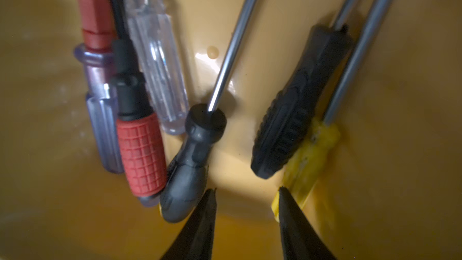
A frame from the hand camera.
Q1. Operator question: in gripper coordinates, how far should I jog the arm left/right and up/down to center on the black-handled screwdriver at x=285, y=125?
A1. 0.8 inches to the right / 1.7 inches up.

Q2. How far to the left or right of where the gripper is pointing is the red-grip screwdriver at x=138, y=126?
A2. 2.0 inches to the left.

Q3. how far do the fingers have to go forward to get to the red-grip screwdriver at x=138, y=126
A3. 0.3 inches.

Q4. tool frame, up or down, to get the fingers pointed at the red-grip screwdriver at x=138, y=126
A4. Up.

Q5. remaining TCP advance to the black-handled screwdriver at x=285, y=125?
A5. 0.3 inches.

